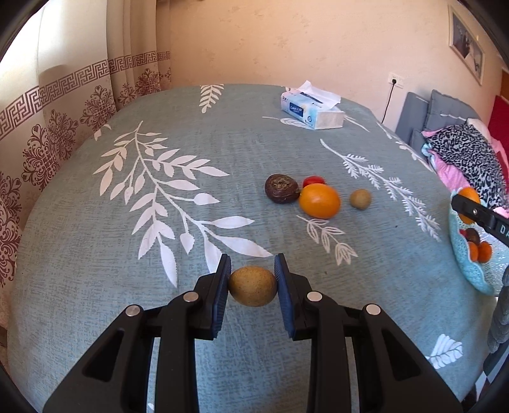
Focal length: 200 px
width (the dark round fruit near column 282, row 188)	1.5 inches.
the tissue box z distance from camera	14.2 inches.
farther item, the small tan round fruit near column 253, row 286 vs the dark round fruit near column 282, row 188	The dark round fruit.
